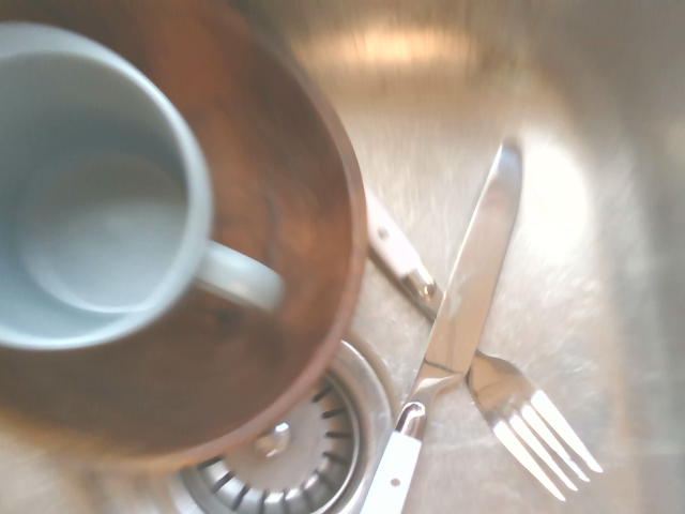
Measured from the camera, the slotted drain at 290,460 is 302 mm away.
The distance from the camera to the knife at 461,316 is 291 mm.
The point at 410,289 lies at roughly 286 mm from the camera.
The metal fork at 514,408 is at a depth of 288 mm.
